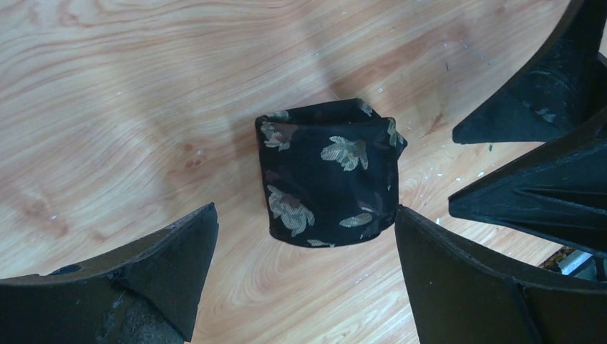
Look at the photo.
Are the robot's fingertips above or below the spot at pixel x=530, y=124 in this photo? below
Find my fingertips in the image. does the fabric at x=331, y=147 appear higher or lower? higher
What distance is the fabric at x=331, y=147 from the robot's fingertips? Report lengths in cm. 3.9
